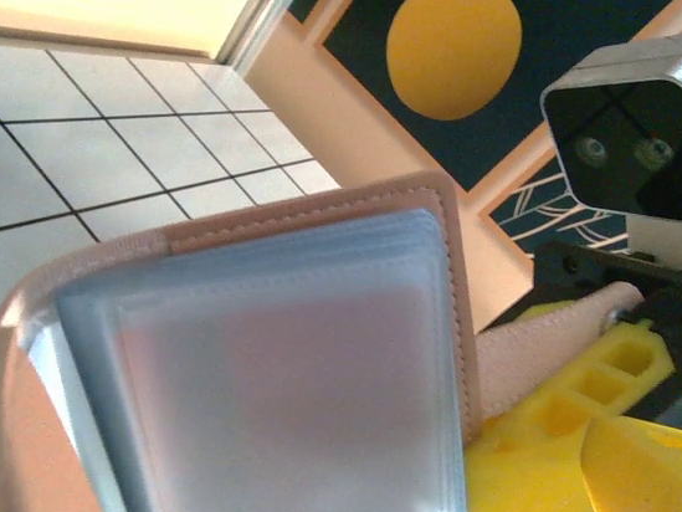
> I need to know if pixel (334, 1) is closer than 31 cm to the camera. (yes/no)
No.
